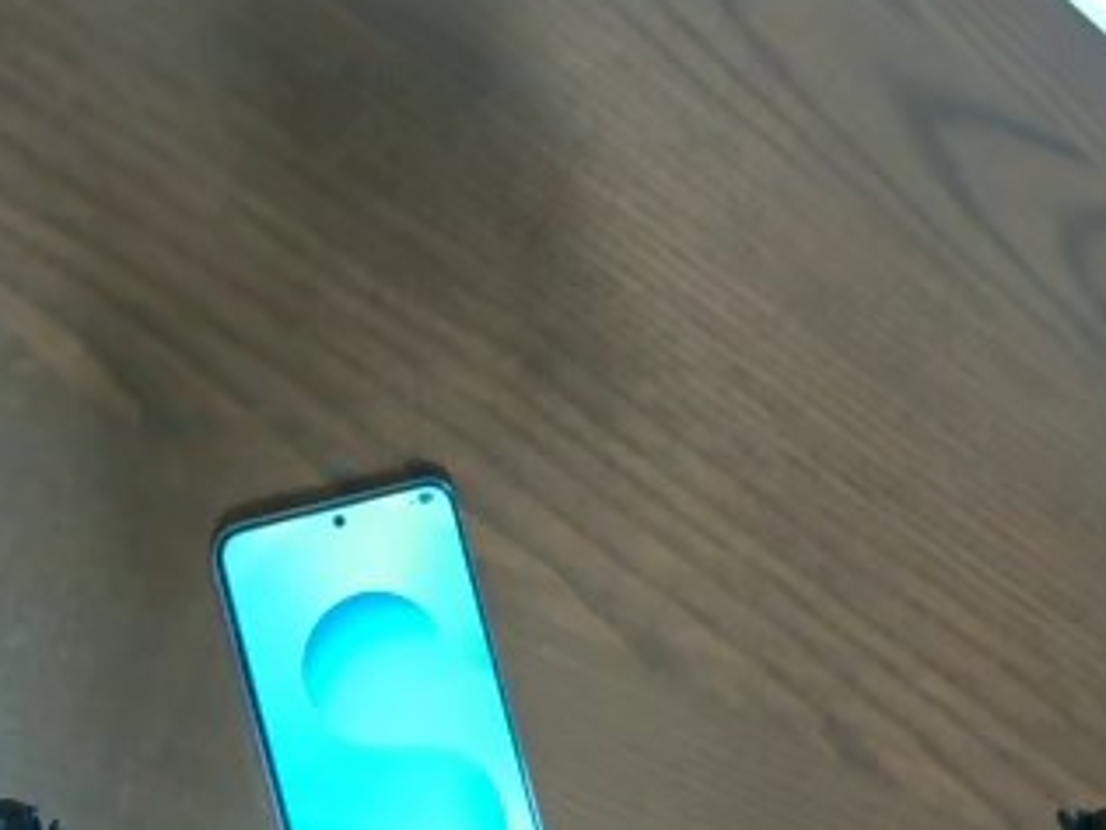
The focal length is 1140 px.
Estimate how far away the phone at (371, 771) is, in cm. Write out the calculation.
Real size ~ 6.7 cm
Endpoints: (278, 795), (515, 736)
Apparent size = sqrt((515 - 278)**2 + (795 - 736)**2) = 244 px
Distance = focal length * real size / apparent size = 1140 * 6.7 / 244 = 31.3 cm
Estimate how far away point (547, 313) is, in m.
0.36
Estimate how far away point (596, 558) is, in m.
0.35
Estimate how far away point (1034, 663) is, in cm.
43.4
